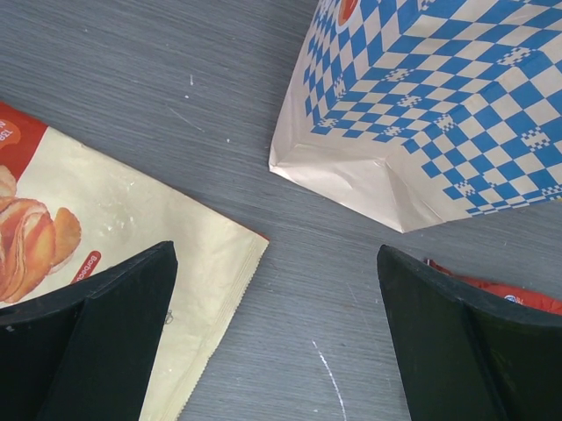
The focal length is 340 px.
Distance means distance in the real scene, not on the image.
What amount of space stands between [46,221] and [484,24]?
0.29 m

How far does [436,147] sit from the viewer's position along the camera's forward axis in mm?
229

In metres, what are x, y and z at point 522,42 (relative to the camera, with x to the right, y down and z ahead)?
(0.104, -0.073, 0.146)

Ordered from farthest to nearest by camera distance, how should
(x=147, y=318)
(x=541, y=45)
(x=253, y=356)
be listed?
(x=253, y=356) > (x=541, y=45) > (x=147, y=318)

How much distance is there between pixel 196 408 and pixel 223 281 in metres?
0.10

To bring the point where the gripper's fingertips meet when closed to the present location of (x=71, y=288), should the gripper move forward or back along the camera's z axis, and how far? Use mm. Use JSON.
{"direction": "back", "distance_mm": 58}

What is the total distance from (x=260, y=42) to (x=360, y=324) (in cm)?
29.3

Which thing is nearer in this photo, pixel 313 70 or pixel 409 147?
pixel 313 70

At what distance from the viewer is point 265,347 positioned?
0.30 m

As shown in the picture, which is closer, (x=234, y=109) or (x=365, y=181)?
(x=365, y=181)

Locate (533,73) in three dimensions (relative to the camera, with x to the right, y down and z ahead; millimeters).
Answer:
(119, -66, 160)

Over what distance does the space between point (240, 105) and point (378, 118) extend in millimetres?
157

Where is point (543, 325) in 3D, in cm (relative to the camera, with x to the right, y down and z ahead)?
(4.7, 2.0, 6.0)

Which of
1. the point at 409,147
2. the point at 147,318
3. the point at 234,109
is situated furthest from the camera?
the point at 234,109

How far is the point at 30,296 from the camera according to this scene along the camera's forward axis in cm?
24.8

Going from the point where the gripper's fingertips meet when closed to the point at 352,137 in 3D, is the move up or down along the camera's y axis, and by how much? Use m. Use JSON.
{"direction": "up", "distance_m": 0.069}

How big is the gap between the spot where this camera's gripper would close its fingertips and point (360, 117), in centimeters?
10.9

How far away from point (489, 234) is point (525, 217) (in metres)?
0.06

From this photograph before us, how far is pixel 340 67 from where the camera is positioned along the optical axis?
0.18 metres

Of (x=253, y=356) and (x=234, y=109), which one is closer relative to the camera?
(x=253, y=356)

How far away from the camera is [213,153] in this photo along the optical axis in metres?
0.31

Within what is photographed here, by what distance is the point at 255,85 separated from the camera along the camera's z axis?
0.33m

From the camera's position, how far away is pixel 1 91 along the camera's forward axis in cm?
27.7

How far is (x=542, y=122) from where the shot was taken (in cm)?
17.1

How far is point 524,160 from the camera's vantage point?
191 mm

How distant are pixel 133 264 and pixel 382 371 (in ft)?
0.94

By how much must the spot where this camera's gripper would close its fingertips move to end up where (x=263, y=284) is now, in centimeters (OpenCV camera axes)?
(-1.3, 4.8, 15.7)
